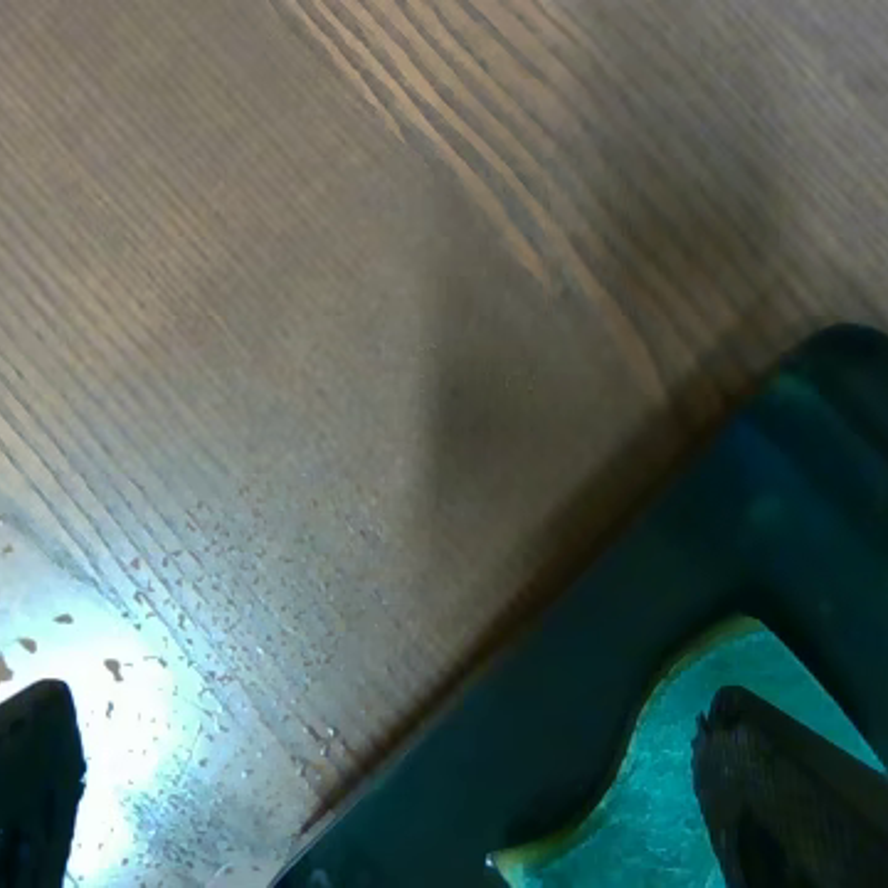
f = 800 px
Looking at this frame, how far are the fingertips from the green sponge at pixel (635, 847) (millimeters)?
190 millimeters
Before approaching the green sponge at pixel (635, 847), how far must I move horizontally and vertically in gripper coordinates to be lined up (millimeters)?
76 millimeters to the right, then 146 millimeters down
